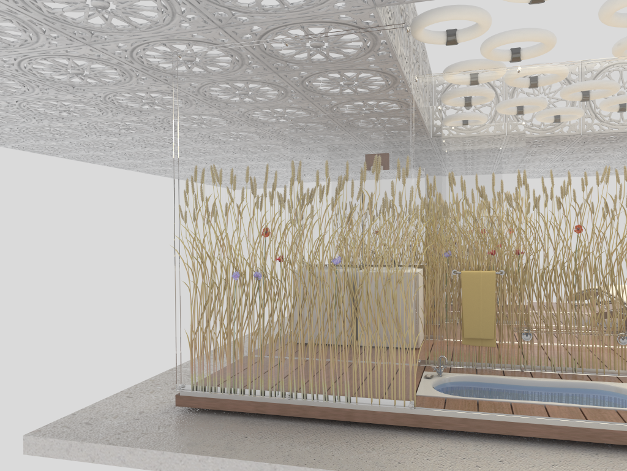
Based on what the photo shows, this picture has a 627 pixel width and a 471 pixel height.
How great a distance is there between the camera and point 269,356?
3.95m

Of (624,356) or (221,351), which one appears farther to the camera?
(624,356)

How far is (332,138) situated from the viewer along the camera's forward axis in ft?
12.5

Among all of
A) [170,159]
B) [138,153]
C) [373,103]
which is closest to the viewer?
[373,103]

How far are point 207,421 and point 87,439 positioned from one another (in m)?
0.81

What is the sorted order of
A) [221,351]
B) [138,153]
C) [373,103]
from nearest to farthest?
[373,103], [221,351], [138,153]

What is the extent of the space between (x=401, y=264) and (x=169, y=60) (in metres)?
2.91

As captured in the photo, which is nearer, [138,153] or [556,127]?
[556,127]

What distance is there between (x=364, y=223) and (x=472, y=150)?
1584mm

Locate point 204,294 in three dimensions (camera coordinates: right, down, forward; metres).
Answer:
(-0.82, 0.44, 4.09)

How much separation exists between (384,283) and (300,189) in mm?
891

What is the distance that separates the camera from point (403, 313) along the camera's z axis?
3677 millimetres

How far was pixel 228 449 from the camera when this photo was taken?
11.3 ft

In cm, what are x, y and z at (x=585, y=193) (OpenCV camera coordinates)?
(225, -35, 450)

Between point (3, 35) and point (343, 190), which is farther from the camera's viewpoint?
point (3, 35)

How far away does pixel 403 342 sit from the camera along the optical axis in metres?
3.68

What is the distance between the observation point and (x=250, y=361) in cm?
399

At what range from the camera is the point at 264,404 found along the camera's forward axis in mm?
3981

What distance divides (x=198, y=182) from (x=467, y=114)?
7.88ft

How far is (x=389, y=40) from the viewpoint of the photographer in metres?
3.69

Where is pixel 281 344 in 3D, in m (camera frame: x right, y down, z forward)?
(-0.23, 0.79, 3.92)

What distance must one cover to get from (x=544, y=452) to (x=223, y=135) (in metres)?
3.02

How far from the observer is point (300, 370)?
3882mm
